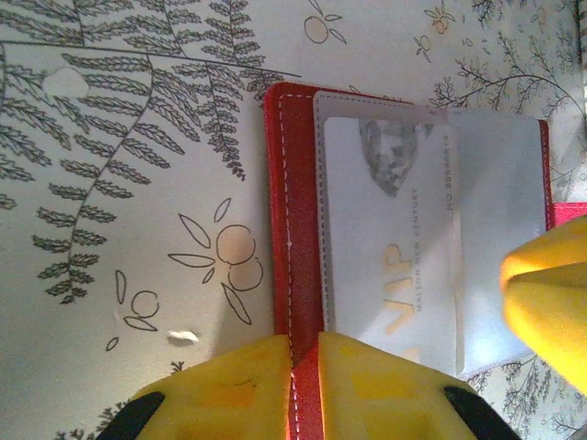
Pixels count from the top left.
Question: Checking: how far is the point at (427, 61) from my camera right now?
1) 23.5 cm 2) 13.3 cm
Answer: 2

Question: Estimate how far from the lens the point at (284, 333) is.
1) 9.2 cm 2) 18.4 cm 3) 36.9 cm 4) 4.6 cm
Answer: 1

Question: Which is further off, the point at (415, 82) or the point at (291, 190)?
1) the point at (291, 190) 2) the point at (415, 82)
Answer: 2

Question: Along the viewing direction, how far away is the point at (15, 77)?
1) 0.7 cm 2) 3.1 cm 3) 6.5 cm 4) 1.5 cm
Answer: 3

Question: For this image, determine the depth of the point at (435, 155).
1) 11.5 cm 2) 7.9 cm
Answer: 1

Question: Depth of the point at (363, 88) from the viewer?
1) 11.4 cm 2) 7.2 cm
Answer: 1

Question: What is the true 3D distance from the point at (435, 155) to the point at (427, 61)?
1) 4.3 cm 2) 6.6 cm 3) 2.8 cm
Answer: 1

